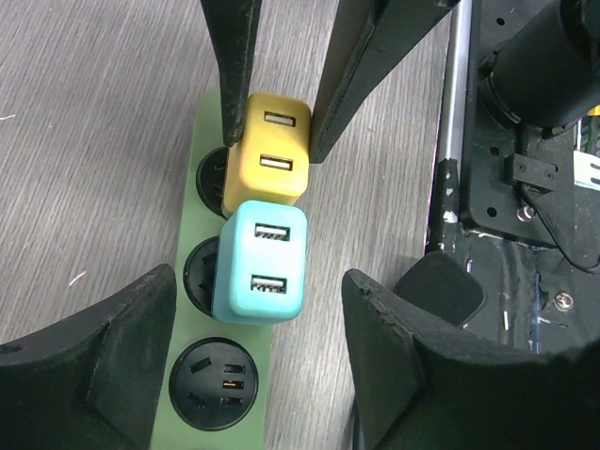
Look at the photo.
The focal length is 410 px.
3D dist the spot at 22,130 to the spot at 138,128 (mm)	59
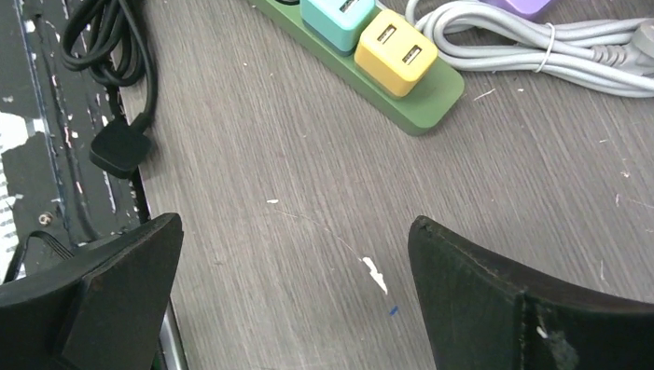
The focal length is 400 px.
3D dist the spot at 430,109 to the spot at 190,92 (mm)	183
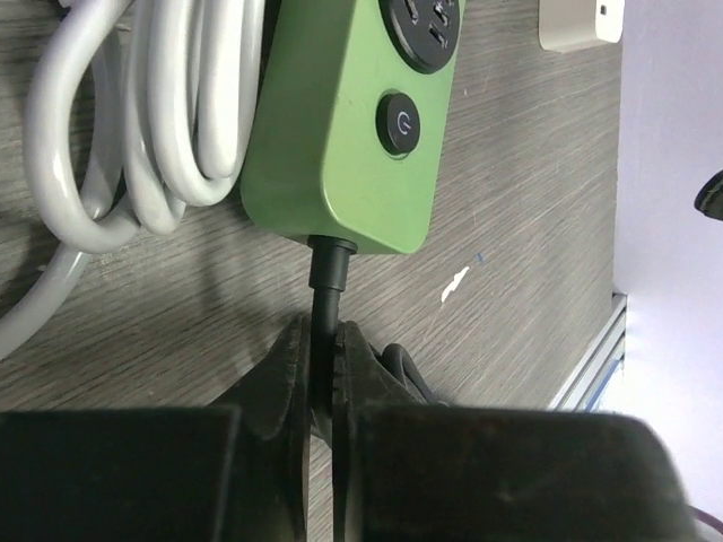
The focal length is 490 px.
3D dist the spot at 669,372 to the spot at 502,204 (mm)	370
